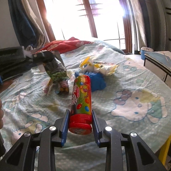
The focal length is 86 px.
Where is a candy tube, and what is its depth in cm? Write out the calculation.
Pixel: (81, 100)
Opposite edges: (71, 103), (91, 105)
Apparent size = sqrt((91 - 71)^2 + (105 - 103)^2) = 20 px
True size ≈ 2.8 cm
Distance = focal length * true size / apparent size = 86 * 2.8 / 20 = 12.0 cm
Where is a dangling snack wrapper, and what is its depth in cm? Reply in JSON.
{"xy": [56, 69], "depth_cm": 14.0}
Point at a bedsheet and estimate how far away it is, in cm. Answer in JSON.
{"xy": [129, 78], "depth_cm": 19.2}
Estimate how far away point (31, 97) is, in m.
0.223
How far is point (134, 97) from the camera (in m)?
0.147
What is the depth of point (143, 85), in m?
0.163
